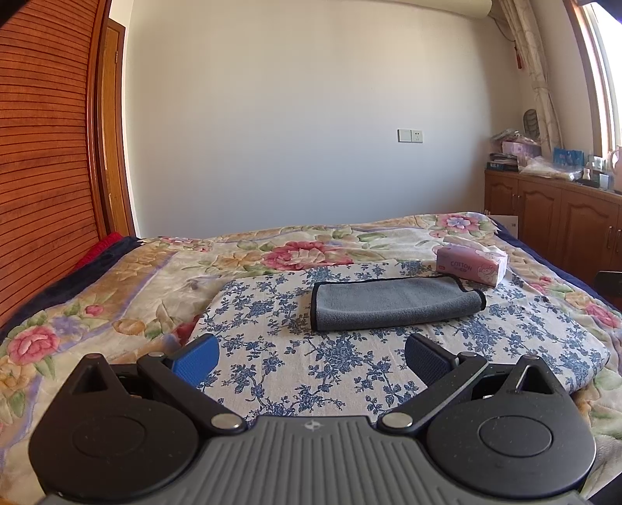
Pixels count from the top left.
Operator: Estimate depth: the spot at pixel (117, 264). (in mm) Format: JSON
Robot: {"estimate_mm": 737}
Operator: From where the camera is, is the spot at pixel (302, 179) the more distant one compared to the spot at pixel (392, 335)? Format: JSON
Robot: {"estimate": true}
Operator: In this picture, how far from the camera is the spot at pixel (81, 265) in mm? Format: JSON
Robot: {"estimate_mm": 691}
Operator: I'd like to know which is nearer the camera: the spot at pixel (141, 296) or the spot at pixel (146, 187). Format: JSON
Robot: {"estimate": "spot at pixel (141, 296)"}
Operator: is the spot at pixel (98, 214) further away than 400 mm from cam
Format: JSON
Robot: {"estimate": true}
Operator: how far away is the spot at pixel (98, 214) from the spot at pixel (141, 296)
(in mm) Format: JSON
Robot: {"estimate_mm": 484}
